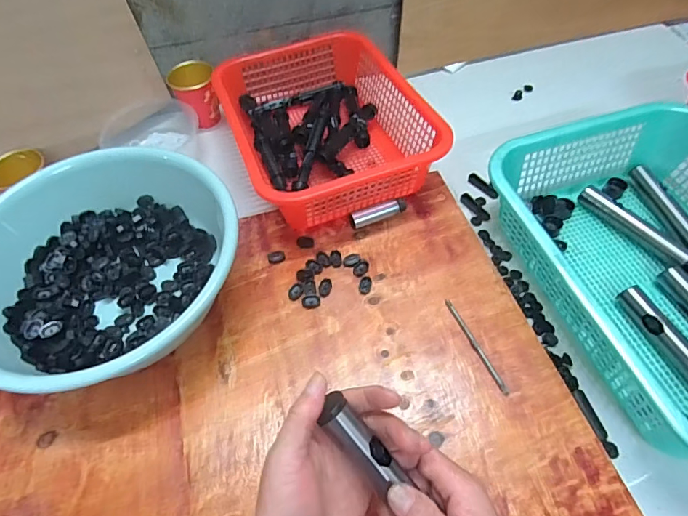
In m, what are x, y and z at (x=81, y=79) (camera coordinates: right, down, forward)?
(-0.382, -0.259, 0.619)

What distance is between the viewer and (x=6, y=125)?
594mm

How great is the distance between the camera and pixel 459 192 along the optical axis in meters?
0.615

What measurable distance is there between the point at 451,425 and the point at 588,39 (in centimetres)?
72.8

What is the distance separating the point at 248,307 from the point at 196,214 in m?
0.147

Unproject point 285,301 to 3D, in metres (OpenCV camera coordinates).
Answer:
(-0.069, 0.051, 0.515)

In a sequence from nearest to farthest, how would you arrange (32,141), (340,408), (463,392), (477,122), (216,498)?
(340,408)
(216,498)
(463,392)
(32,141)
(477,122)

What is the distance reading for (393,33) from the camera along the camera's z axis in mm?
729

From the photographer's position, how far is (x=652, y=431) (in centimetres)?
43.3

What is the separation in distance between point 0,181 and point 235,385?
16.78 inches

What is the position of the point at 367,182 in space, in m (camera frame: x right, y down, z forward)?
(0.028, -0.091, 0.534)

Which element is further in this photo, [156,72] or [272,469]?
[156,72]

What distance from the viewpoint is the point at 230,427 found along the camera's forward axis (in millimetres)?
435

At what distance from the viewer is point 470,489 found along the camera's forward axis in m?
0.312

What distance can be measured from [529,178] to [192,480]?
51.7 centimetres

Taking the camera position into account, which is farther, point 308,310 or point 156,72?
point 156,72

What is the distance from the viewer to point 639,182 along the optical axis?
59.5 centimetres

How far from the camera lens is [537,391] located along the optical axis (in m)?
0.452

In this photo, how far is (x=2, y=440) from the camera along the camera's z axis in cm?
42.8

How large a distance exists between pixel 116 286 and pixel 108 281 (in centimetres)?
1.3

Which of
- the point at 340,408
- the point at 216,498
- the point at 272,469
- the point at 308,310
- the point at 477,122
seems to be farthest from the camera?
the point at 477,122

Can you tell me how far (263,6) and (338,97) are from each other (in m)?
0.171
